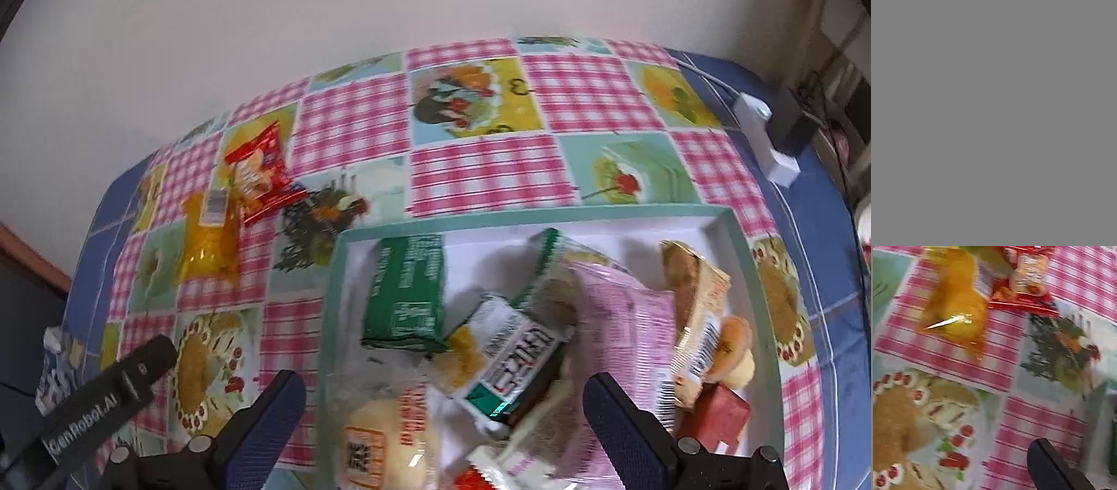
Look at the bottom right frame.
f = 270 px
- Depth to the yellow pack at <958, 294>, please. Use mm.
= 202
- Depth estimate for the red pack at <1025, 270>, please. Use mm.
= 228
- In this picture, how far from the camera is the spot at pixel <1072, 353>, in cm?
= 26.1
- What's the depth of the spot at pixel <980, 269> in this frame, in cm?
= 22.1
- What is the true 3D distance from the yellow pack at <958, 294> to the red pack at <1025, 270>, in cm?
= 6.9
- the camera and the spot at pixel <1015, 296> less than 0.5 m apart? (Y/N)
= Y.
